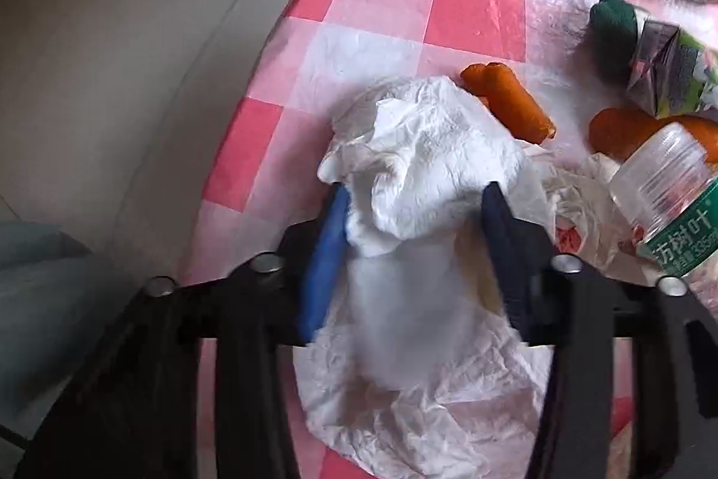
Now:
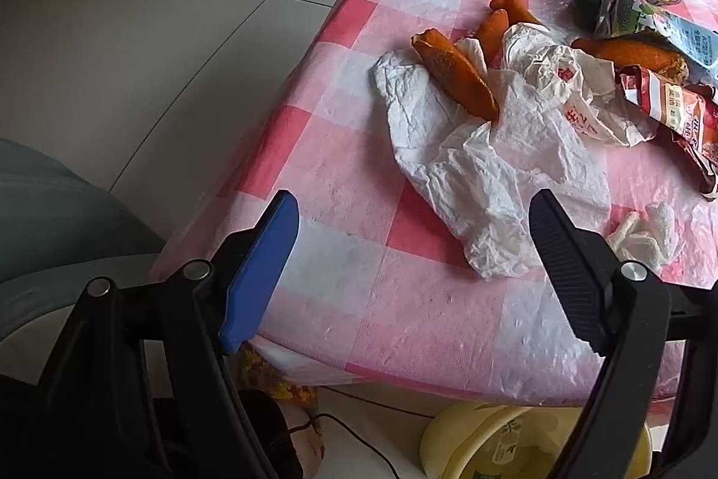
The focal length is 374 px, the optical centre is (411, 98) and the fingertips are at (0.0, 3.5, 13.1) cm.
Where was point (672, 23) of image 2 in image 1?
out of view
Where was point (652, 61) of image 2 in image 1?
[712, 149]
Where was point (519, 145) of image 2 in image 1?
[471, 394]
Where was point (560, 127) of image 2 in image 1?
[536, 371]
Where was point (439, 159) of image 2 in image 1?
[363, 430]
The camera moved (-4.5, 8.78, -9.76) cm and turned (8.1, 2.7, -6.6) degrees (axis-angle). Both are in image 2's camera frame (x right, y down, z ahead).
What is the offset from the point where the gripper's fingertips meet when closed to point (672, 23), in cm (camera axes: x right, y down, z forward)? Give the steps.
Same point in image 1: out of view, so can't triangulate
Depth ≈ 23.2 cm
Right of the camera ≈ 20.2 cm
Down from the camera ≈ -5.7 cm
Offset = (right, down, depth) - fingertips = (20.2, -5.7, 23.2) - (0.0, 3.5, 13.1) = (20.2, -9.2, 10.1) cm
Would the fingertips close on that exact spot? no
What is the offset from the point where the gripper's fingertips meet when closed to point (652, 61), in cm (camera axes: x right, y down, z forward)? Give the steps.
Same point in image 1: (712, 149)
Lens distortion: too large to triangulate
Depth ≈ 22.8 cm
Right of the camera ≈ 17.4 cm
Down from the camera ≈ -2.7 cm
Offset = (right, down, depth) - fingertips = (17.4, -2.7, 22.8) - (0.0, 3.5, 13.1) = (17.4, -6.2, 9.7) cm
Would the fingertips close on that exact spot? no
